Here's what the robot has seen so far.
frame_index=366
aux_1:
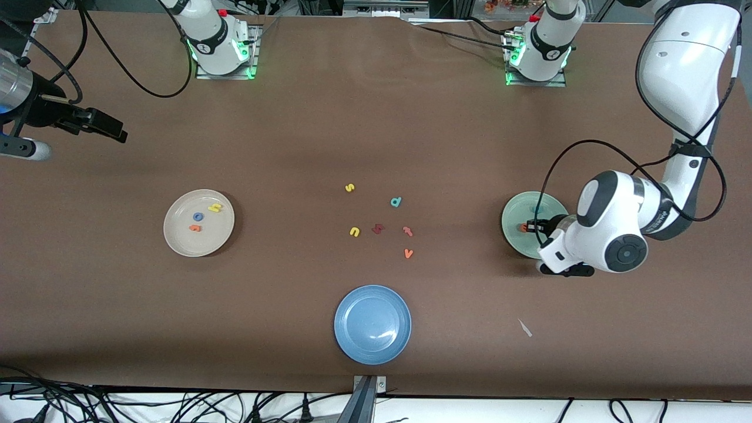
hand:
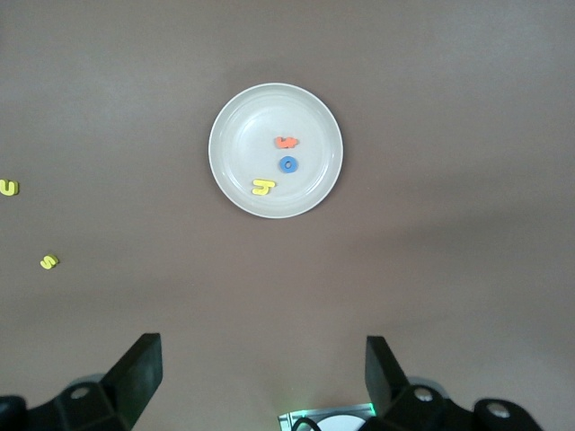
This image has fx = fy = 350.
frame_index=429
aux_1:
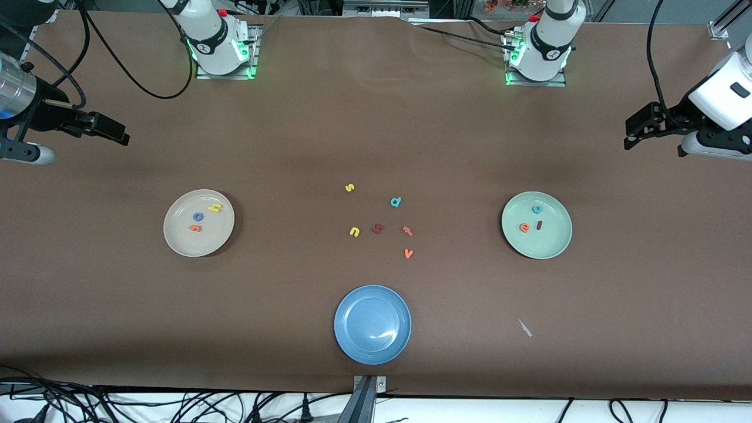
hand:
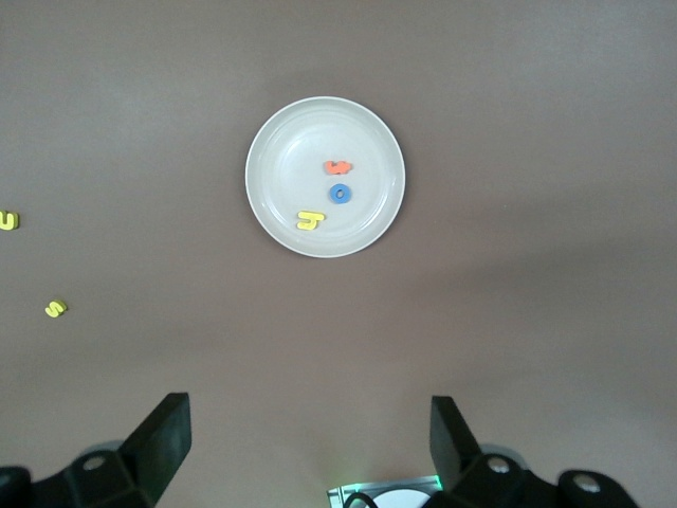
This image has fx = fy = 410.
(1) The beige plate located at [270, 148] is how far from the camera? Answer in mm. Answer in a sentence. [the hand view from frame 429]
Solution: The beige plate located at [270, 148] sits 510 mm from the camera.
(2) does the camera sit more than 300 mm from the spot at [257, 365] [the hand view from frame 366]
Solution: yep
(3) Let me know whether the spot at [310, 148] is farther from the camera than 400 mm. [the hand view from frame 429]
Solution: yep
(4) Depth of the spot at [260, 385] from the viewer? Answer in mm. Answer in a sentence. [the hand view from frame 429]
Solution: The camera sees the spot at [260, 385] at a depth of 617 mm.
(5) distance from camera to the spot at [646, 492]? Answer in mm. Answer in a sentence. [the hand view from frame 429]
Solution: From where the picture was taken, the spot at [646, 492] is about 660 mm away.
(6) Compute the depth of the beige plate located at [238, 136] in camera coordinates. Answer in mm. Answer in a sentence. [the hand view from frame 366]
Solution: The photo places the beige plate located at [238, 136] at a depth of 525 mm.
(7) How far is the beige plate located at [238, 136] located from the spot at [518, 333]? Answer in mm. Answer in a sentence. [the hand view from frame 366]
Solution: The segment joining the beige plate located at [238, 136] and the spot at [518, 333] has a length of 594 mm.
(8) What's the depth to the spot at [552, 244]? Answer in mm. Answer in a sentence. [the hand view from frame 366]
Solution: The z-distance from the camera to the spot at [552, 244] is 568 mm.
